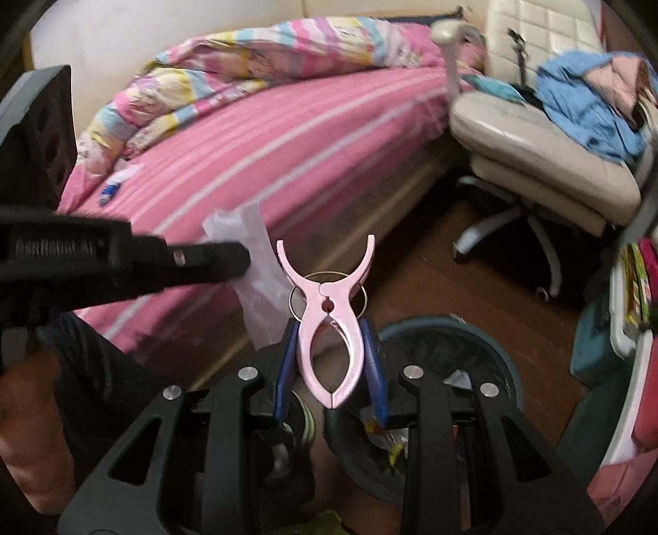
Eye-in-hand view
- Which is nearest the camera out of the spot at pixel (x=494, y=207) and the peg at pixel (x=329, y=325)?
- It's the peg at pixel (x=329, y=325).
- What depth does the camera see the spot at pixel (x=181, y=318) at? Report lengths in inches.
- It's 12.2 in away.
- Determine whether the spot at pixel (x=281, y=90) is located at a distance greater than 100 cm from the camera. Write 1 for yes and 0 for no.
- 0
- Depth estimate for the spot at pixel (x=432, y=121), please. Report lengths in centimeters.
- Roughly 56.9 cm from the viewpoint.
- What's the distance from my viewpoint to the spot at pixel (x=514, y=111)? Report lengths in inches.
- 16.2 in, roughly.
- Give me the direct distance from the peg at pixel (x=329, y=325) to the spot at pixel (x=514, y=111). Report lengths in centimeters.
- Roughly 66.7 cm.
